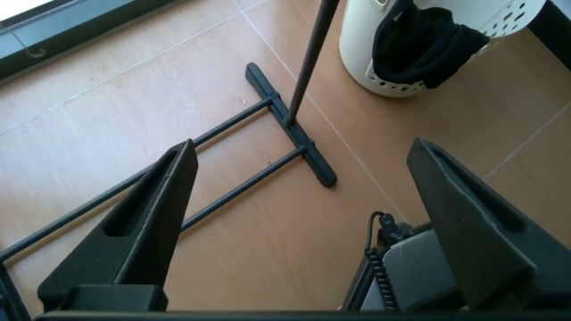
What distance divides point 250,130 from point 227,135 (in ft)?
0.208

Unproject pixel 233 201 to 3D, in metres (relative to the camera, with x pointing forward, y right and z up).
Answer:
(0.752, -0.127, -0.108)

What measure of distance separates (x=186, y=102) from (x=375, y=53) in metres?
0.519

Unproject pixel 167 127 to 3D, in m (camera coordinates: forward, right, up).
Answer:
(0.800, -0.318, 0.090)

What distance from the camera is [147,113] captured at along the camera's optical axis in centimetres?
80.9

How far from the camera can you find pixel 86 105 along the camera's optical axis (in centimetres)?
80.0

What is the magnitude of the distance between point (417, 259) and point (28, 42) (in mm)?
1090

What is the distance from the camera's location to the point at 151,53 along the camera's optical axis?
34.01 inches

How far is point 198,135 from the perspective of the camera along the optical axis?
2.570 feet

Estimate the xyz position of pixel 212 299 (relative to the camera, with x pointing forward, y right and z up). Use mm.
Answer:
(674, -163, -325)

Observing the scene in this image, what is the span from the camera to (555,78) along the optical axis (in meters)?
0.956

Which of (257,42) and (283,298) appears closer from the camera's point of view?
(283,298)

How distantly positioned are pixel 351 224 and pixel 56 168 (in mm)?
781

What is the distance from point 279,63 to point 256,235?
0.519 metres

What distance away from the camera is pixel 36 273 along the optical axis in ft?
2.184

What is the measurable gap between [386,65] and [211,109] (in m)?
0.477

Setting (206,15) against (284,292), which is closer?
(284,292)

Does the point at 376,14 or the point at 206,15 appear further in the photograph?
the point at 206,15

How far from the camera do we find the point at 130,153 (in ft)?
2.527

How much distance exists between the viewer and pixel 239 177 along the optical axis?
0.773m

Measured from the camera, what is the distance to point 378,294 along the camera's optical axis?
492 mm
